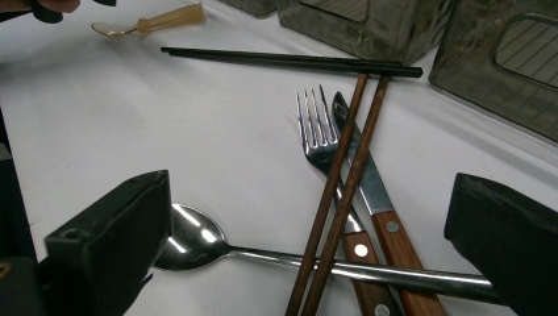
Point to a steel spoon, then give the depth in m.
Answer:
(192, 242), 0.148 m

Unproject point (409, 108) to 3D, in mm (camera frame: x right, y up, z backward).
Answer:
(92, 35, -201)

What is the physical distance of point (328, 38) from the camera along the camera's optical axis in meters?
0.259

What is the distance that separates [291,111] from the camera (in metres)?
0.215

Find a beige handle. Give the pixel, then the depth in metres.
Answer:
(150,21), 0.330 metres

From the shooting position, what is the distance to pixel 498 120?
183mm

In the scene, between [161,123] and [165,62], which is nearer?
[161,123]

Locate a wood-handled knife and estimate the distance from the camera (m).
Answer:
[369,184], 0.160 m

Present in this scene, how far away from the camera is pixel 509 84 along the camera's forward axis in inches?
6.58

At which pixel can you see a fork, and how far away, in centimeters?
(313, 132), 19.7 centimeters

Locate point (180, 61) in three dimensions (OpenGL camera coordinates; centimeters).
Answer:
(-9.8, 9.7, -28.5)

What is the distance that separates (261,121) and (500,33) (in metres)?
0.153

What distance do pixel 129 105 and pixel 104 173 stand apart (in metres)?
0.075

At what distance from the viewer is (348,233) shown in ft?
0.463

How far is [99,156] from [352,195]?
0.606ft

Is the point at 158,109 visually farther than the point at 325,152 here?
Yes

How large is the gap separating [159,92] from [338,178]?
0.183 metres

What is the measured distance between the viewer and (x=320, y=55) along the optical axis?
0.258 metres

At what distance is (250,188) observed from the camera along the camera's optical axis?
17.5 centimetres

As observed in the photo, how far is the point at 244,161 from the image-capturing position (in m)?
0.190

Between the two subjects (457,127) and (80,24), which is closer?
(457,127)
